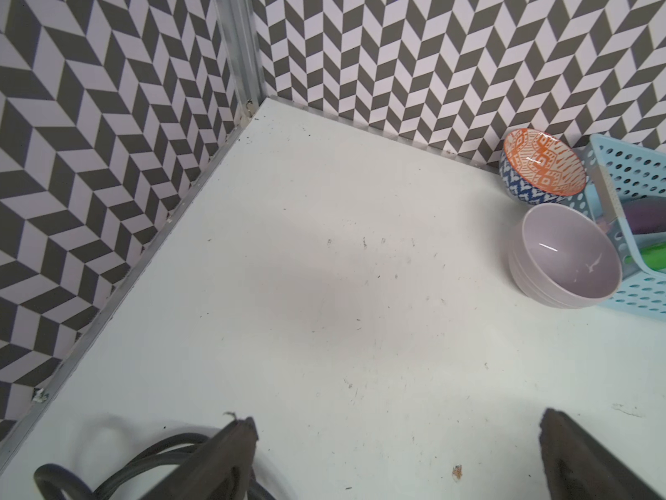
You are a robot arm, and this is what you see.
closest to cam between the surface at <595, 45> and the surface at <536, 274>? The surface at <536, 274>.
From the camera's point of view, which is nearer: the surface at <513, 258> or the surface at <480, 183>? The surface at <513, 258>.
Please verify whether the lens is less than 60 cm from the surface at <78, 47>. Yep.
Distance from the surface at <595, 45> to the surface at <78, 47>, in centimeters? ~52.3 cm.
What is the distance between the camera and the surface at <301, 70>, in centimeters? ~46.0 cm.
